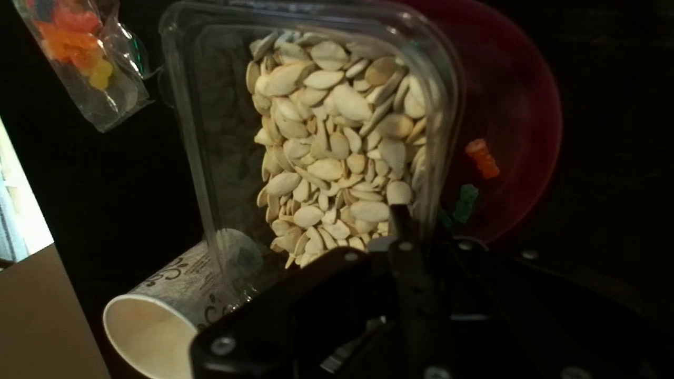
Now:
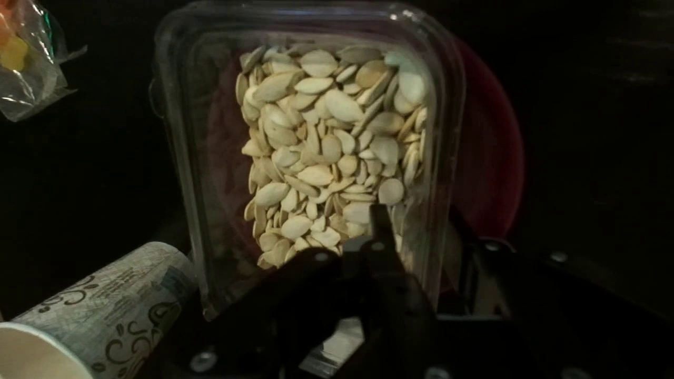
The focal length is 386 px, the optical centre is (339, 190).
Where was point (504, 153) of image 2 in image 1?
[535, 120]
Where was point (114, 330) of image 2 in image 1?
[208, 298]
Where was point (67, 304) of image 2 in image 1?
[168, 279]
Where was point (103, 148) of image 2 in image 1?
[178, 149]
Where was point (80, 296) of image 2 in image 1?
[176, 272]
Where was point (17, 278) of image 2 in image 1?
[98, 273]
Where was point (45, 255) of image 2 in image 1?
[125, 249]
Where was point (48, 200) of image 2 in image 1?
[128, 200]
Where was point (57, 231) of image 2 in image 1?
[136, 227]
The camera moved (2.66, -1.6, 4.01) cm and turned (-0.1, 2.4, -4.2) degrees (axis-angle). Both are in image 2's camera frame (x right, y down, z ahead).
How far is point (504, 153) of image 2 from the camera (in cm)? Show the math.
Match in image 1: (535, 120)
Lens distortion: small
Corrected for the turn = (535, 120) rotated by (0.1, -2.4, 4.2) degrees = (520, 134)
Disparity in y = 134 - 153 = -19 px
Pixels from centre = 134 - 190 = -56 px
Depth = (focal length · move down - pixels from centre · move ahead) / disparity = (386 · (-1.6) - (-56) · 4.01) / (-19) = (-617.6 - (-224.56)) / (-19) = -393.04 / (-19) = 20.7 cm
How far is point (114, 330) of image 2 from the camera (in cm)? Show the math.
Match in image 1: (208, 298)
Lens distortion: small
Corrected for the turn = (208, 298) rotated by (0.1, -2.4, 4.2) degrees = (182, 288)
Disparity in x = 182 - 114 = 68 px
Pixels from centre = 182 - 339 = -157 px
Depth = (focal length · move right - pixels from centre · move ahead) / disparity = (386 · 2.66 - (-157) · 4.01) / 68 = (1026.76 - (-629.57)) / 68 = 1656.33 / 68 = 24.4 cm
